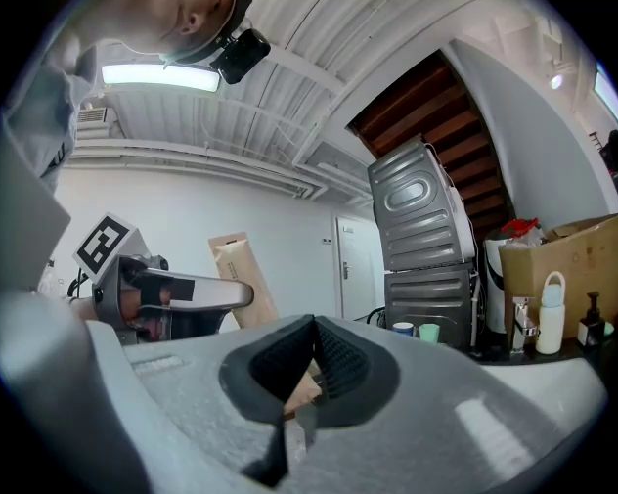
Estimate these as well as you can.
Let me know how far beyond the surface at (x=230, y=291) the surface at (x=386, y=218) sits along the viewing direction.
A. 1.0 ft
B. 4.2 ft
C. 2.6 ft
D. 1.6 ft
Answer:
C
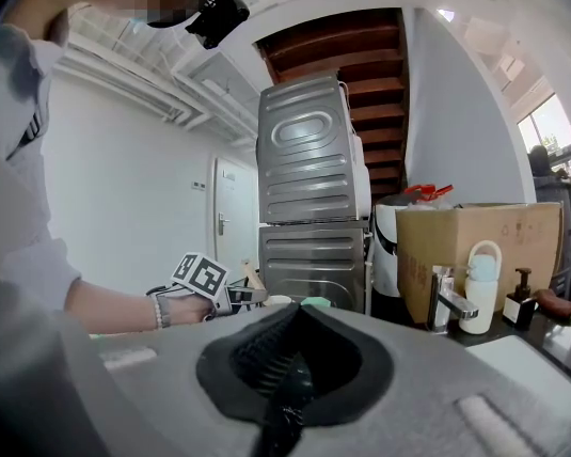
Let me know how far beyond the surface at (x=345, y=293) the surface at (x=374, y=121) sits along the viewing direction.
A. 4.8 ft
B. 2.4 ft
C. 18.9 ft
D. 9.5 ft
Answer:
B
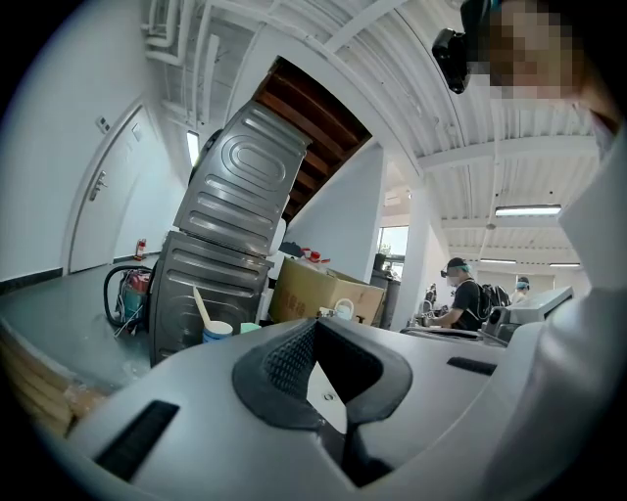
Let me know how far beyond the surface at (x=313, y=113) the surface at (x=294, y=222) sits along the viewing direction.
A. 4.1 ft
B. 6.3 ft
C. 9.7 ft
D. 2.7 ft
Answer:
A
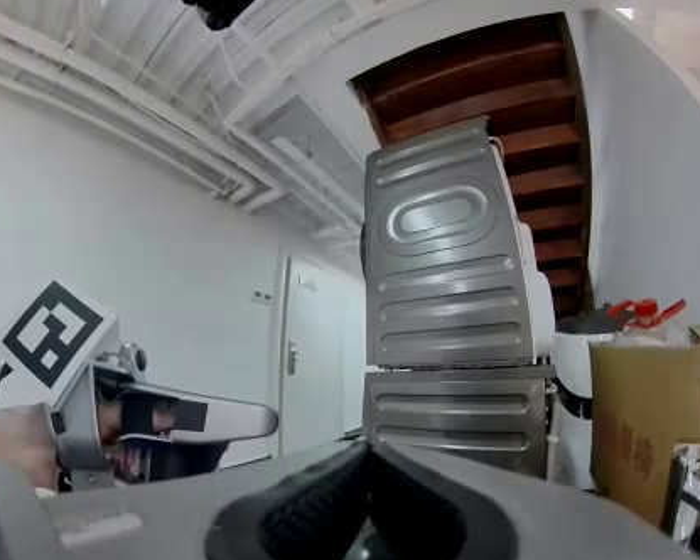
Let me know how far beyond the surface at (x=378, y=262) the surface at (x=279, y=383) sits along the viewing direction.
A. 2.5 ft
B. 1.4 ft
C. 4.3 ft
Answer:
C
